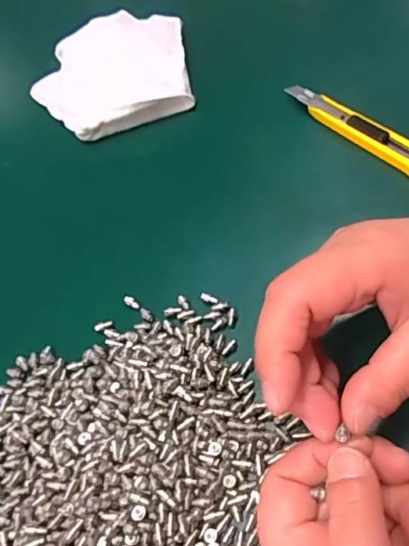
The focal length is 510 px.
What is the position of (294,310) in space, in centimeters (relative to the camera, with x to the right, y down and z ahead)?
(3.4, 1.4, 17.9)

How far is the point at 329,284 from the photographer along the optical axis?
0.181 meters

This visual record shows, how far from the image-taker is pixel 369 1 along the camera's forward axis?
1.379 feet

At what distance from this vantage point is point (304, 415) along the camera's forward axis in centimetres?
19.5

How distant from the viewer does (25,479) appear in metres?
0.272

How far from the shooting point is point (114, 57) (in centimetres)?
40.4

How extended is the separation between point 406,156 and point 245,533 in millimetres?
234

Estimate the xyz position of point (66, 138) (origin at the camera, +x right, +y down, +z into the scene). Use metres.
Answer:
(-0.090, -0.093, 0.394)

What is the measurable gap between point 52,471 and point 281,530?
0.420 ft

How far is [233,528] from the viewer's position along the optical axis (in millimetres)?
236

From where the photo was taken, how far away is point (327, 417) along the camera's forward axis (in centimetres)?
19.4

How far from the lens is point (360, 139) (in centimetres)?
32.6

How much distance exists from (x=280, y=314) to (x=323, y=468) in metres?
0.070

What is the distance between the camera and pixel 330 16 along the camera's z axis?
43.4 centimetres

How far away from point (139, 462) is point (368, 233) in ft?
0.495

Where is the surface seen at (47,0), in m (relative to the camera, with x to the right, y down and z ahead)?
(-0.155, -0.286, 0.604)

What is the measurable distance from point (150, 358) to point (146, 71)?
218 millimetres
